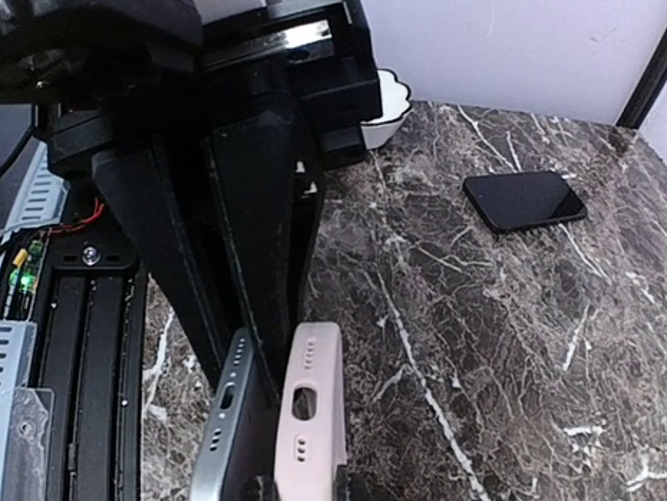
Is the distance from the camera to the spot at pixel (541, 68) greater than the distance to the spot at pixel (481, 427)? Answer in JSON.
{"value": true}

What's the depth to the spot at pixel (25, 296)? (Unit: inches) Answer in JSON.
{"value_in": 12.4}

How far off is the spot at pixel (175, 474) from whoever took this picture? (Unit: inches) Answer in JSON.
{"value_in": 10.4}

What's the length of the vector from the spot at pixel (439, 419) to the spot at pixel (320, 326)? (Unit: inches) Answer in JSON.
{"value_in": 9.0}

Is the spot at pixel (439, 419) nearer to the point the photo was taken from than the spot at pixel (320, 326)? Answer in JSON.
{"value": false}

